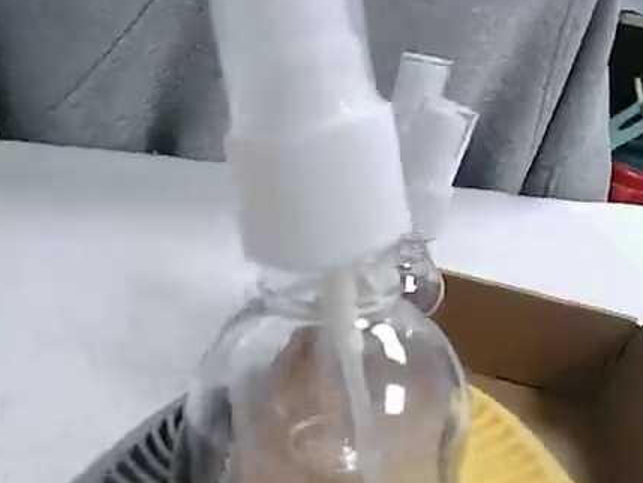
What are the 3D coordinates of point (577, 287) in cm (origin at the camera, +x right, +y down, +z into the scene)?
(16.4, 2.9, 43.8)

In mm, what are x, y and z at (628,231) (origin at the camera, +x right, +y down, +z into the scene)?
(236, -7, 529)

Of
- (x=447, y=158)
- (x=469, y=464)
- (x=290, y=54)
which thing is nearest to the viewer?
(x=290, y=54)

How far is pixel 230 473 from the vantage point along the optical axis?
0.098 m

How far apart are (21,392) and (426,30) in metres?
0.326

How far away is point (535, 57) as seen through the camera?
1.597 feet

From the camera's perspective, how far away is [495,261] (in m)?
0.443

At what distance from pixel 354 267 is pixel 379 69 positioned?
1.253ft

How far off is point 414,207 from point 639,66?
1845 millimetres

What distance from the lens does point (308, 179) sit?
8.4cm

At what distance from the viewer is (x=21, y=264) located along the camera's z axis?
33.3 cm

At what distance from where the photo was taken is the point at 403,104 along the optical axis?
0.242 meters

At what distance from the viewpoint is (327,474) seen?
0.094 meters

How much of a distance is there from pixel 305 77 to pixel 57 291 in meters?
0.275

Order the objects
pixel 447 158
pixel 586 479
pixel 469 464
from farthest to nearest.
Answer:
pixel 586 479 → pixel 447 158 → pixel 469 464

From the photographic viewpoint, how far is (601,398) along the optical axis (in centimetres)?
31.7

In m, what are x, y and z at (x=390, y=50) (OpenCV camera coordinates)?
(0.045, -0.125, 0.447)

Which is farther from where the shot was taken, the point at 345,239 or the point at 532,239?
the point at 532,239

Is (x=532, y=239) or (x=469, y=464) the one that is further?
(x=532, y=239)

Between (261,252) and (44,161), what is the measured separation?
373mm

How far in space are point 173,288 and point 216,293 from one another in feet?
0.073

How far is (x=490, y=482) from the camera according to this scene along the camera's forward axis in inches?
3.76

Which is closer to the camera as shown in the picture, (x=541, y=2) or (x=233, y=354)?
(x=233, y=354)
